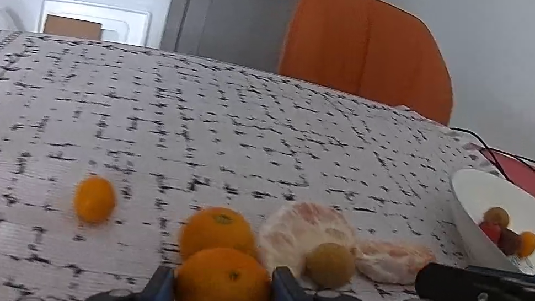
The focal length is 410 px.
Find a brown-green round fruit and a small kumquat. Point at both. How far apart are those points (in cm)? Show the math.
Brown-green round fruit: at (332, 263), depth ~ 21.7 cm
Small kumquat: at (95, 199), depth ~ 21.0 cm
Difference in the image plane ~ 13.2 cm
Depth difference = 21.7 - 21.0 = 0.7 cm
Total distance = sqrt(difference in the image plane**2 + depth difference**2) = sqrt(13.2**2 + 0.7**2) = 13.2 cm
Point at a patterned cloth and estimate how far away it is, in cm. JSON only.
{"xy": [174, 130], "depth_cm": 32.7}
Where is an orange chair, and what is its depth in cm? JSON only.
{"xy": [368, 47], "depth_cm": 84.9}
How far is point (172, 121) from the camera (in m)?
0.341
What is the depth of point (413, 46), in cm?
86.0
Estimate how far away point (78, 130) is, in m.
0.285
